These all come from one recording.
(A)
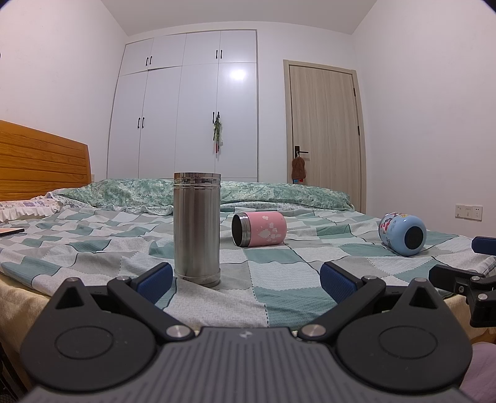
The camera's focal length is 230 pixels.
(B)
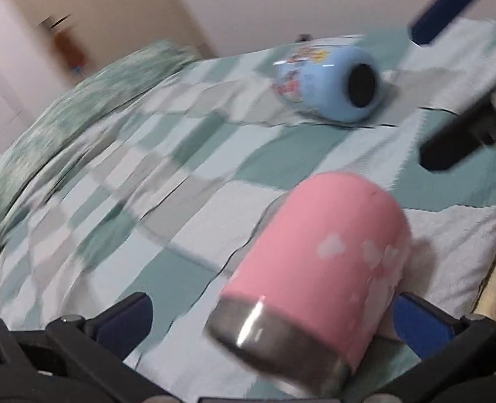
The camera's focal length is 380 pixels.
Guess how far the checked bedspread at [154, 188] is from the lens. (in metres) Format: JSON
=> {"value_m": 0.52}
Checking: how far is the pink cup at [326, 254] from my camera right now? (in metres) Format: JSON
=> {"value_m": 0.16}
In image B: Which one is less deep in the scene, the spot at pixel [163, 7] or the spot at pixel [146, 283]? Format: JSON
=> {"value": "spot at pixel [146, 283]"}
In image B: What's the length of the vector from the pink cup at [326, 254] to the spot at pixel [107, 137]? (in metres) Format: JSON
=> {"value_m": 0.84}
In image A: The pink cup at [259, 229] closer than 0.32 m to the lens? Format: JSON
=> {"value": false}
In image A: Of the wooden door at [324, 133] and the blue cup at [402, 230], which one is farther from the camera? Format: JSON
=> {"value": "wooden door"}
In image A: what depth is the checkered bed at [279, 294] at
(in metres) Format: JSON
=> {"value_m": 0.25}
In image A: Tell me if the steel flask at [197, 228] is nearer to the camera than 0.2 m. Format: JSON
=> {"value": false}
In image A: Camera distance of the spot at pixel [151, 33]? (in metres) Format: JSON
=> {"value_m": 2.17}
